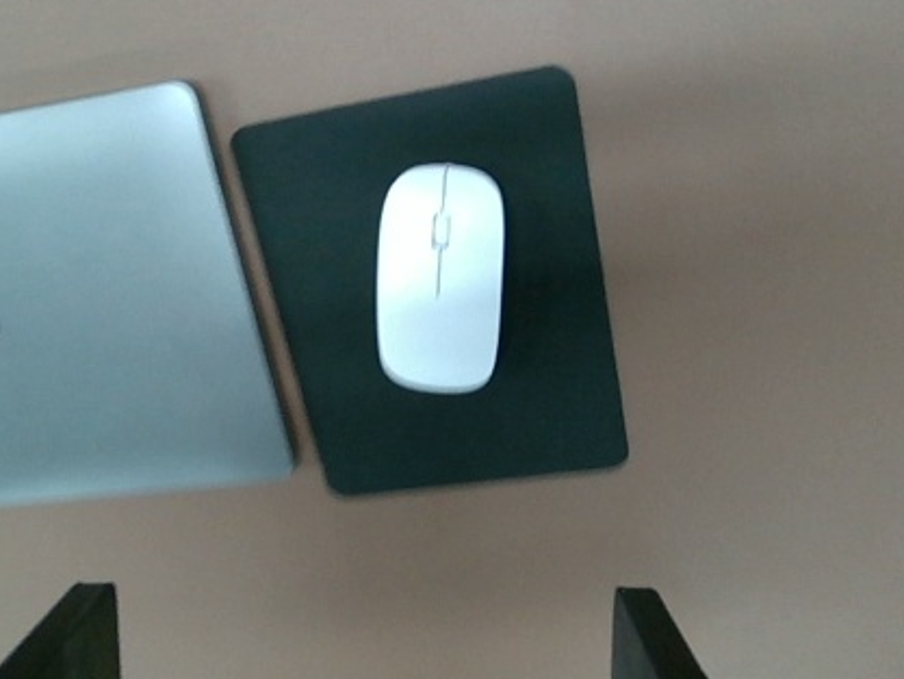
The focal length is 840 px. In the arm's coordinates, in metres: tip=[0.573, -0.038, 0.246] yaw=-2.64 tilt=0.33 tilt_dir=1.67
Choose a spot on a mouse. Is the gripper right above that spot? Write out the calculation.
Mouse: pixel (441, 252)
Spot straight below the gripper: (466, 226)
Gap right in the picture ≈ -0.011 m
Gap up in the picture ≈ -0.012 m
Picture right, in the arm's axes = (cos(yaw), sin(yaw)) = (cos(-2.64), sin(-2.64)) = (-0.877, -0.481)
Picture up, in the arm's axes = (-sin(yaw), cos(yaw)) = (0.481, -0.877)
Move = gap right × picture right + gap up × picture up = -0.011 × (-0.877, -0.481) + (-0.012) × (0.481, -0.877) = (0.004, 0.016) m
Goal = tip + move = (0.573, -0.038) + (0.004, 0.016) = (0.577, -0.022) m
Length of the move = √(0.004² + 0.016²) = 0.016 m
Lined up (within 0.02 m)? 0.016 < 0.02, so yes
